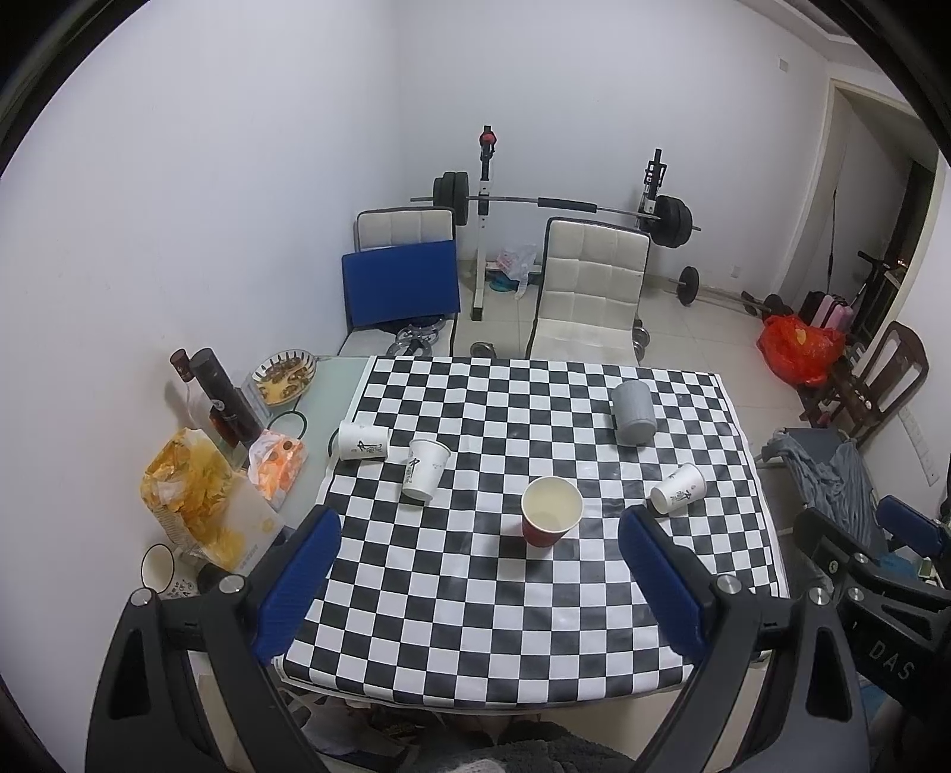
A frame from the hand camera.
Horizontally in the camera view, the space between the white cup located at 427,455 and the grey cup located at 632,406 lies on which side of the white cup located at 427,455, left or right?
right
To get the white cup located at 427,455 sliding away from the grey cup located at 632,406, which side of it do I hit, right or left, camera view?
right
